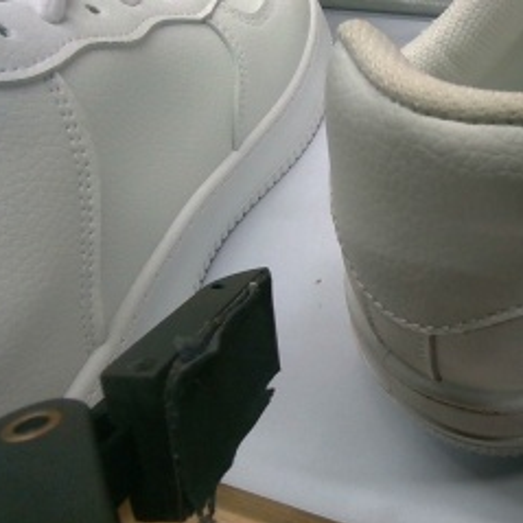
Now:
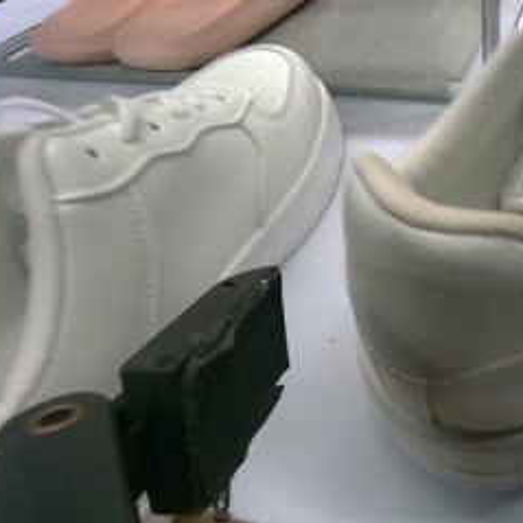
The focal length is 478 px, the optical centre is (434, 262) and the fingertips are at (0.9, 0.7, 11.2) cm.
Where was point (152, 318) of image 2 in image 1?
[93, 246]
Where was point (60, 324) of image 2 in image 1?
out of view
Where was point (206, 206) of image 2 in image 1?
[165, 116]
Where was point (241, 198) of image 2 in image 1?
[210, 110]
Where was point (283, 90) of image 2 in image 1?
out of view
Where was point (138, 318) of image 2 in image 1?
[74, 246]
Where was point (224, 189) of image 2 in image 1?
[187, 97]
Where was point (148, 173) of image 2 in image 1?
[81, 64]
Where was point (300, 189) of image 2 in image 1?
[284, 108]
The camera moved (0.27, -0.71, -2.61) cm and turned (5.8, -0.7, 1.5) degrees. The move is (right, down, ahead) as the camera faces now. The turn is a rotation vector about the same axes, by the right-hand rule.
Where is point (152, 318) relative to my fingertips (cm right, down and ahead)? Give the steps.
In image 1: (93, 246)
Lens distortion: small
With the camera's turn undone = (93, 246) rotated by (-5.8, 0.7, -1.5) degrees = (101, 303)
Shift in x = 101 - 152 = -51 px
Pixels from centre = 101 - 434 = -333 px
Depth = (focal length · move right - pixels from centre · move ahead) / shift = (478 · 0.27 - (-333) · (-2.61)) / (-51) = (129.06 - 869.13) / (-51) = -740.07 / (-51) = 14.5 cm
Right of the camera = (x - centre x) · depth / focal length = (152 - 434) · 14.5 / 478 = -8.6 cm
Down from the camera = (y - centre y) · depth / focal length = (318 - 262) · 14.5 / 478 = 1.7 cm
From the fingertips = (right, down, depth) - fingertips = (-8.6, 1.7, 14.5) - (0.9, 0.7, 11.2) = (-9.5, 1.0, 3.3) cm
Would closing now pinch that exact spot? no
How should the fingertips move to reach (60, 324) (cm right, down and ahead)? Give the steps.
In image 1: out of view, so can't triangulate
Estimated depth ≈ 12.3 cm
Right of the camera ≈ -9.8 cm
Down from the camera ≈ 1.6 cm
From the fingertips = (right, down, depth) - fingertips = (-9.8, 1.6, 12.3) - (0.9, 0.7, 11.2) = (-10.7, 0.9, 1.1) cm
Would closing now pinch that exact spot? no
